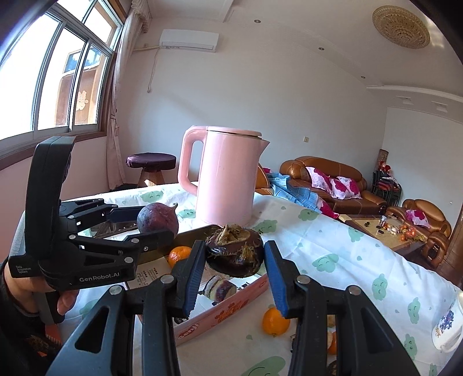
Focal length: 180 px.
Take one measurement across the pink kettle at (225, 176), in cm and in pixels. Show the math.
True size ≈ 18.5 cm
Endpoints: (178, 168), (255, 181)
Apparent size = √((255 - 178)² + (181 - 168)²) = 78 px
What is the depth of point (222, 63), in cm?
195.2
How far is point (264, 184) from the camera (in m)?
1.312
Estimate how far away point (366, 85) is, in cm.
244.9
